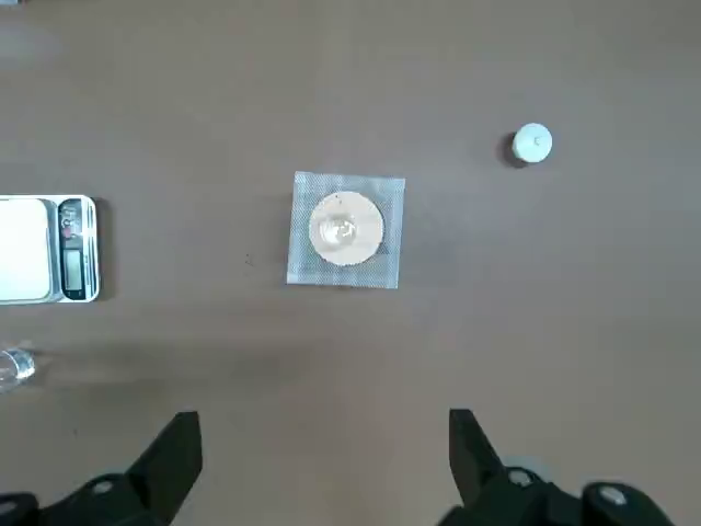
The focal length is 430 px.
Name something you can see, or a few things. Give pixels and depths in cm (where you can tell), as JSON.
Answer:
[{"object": "white-capped little bottle", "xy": [532, 143], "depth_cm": 56.3}, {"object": "mesh square", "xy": [389, 208]}]

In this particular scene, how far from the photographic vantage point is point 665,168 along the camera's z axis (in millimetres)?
601

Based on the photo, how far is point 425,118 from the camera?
1.957ft

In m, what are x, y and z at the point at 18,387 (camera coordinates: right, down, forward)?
(-0.484, 0.178, 0.610)

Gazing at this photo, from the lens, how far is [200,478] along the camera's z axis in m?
0.620

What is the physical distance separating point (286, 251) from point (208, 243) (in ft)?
0.365

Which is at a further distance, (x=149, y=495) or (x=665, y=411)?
(x=665, y=411)

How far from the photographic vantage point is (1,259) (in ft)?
1.859

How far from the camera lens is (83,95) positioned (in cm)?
58.9

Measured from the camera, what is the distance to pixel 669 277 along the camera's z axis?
61.0 centimetres

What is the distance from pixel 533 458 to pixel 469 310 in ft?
0.797

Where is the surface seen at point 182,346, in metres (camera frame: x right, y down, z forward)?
(-0.244, 0.118, 0.610)

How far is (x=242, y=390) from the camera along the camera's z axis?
614mm

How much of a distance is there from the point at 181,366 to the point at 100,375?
119 mm

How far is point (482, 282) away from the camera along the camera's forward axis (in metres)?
0.609

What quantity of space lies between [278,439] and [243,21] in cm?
59.8

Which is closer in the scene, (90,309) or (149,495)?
(149,495)
